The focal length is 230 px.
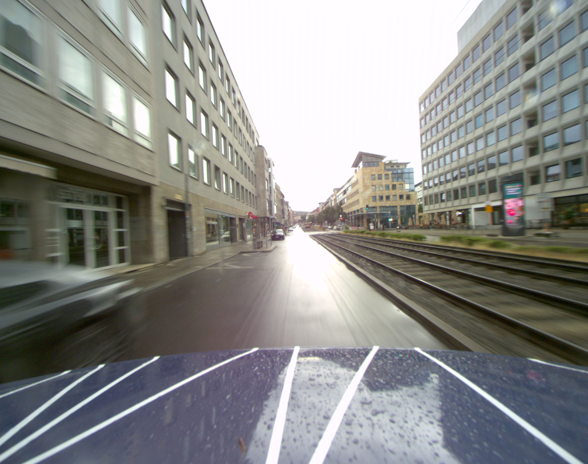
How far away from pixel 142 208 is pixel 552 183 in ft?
122

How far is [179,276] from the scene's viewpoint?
8.32m

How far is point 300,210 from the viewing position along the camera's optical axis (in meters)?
75.7

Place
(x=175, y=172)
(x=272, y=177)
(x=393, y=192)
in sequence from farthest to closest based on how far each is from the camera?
(x=393, y=192), (x=272, y=177), (x=175, y=172)

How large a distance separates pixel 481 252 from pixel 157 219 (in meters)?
14.6

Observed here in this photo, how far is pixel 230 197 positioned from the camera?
21.8 m

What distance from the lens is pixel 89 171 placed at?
690 centimetres

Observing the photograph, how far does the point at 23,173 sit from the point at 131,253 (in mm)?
4901

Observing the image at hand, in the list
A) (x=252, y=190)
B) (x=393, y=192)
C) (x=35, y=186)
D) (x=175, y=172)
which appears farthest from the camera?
(x=393, y=192)

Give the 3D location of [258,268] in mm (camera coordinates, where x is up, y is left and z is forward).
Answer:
(-1538, 1474, 9791)

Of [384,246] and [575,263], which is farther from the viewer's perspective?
[384,246]

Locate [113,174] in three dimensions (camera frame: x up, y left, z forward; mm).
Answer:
(1859, 5815, 7631)

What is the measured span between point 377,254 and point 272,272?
22.0 feet

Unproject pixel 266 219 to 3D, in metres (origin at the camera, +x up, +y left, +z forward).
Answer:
(2.23, 4.75, 41.29)

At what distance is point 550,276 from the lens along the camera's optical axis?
6.63 meters

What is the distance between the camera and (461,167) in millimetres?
38131

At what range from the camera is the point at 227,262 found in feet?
40.1

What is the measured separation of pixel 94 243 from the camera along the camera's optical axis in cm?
813

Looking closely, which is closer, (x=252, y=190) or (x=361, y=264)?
(x=361, y=264)

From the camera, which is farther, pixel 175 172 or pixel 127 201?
pixel 175 172

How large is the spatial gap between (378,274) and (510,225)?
17.5 metres

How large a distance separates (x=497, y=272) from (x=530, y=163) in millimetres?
30528

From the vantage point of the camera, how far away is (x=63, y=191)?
7.27 meters
